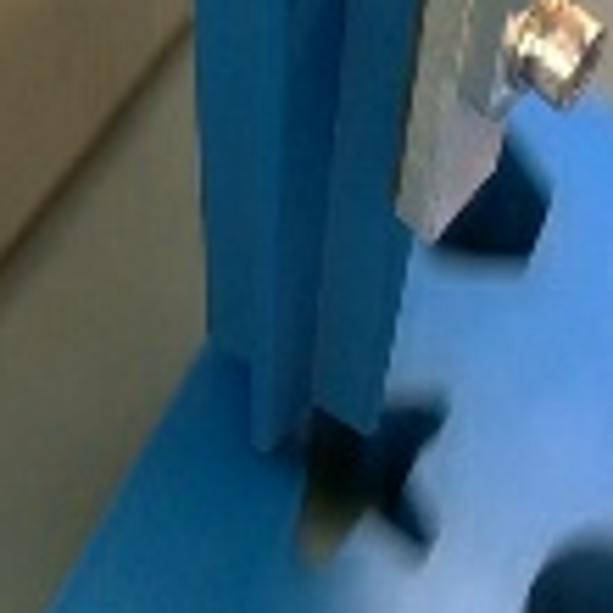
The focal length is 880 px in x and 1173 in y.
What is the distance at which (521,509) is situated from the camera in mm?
202

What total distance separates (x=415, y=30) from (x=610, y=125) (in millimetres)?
154

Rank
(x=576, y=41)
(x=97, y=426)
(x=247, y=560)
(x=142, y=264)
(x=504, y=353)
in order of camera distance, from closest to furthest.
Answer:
(x=576, y=41), (x=247, y=560), (x=504, y=353), (x=97, y=426), (x=142, y=264)

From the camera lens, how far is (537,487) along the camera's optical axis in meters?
0.205

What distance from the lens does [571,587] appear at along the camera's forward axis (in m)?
0.216

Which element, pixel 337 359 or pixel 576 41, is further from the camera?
pixel 337 359

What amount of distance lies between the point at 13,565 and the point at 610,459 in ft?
0.512

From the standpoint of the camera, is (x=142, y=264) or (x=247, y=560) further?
(x=142, y=264)

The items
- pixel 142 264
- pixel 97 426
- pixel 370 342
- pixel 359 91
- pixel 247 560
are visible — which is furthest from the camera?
pixel 142 264

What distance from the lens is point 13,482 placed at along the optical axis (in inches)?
9.74

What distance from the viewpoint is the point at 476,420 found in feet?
0.694

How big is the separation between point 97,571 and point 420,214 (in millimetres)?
98

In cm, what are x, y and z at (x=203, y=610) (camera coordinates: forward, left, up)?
(18.7, 2.2, -4.8)

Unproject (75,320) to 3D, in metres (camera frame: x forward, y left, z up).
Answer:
(0.272, 0.072, -0.003)

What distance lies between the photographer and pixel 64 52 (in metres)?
0.287

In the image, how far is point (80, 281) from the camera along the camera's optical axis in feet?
0.912

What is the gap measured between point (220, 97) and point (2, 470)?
0.456ft

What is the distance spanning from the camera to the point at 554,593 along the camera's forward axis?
21.8 cm

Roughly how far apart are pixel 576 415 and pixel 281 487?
73mm

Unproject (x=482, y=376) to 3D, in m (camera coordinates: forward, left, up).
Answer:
(0.217, -0.043, -0.013)

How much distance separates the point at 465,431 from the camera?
0.210m

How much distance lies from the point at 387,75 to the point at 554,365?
10.8 centimetres

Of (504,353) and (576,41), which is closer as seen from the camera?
(576,41)
